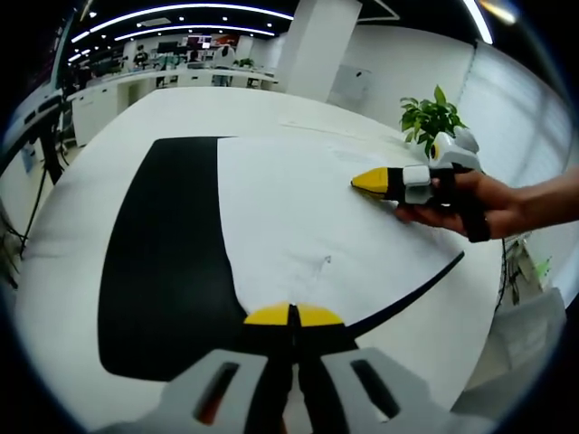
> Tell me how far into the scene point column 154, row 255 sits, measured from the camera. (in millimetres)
Its depth is about 119 mm.
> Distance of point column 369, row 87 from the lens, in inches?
Somewhere near 95.6 in.
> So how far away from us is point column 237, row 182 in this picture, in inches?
Somewhere near 8.1 in.
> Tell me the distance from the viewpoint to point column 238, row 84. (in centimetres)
Roughly 378.6 cm.
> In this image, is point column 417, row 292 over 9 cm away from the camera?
yep
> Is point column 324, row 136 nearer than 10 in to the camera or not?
nope
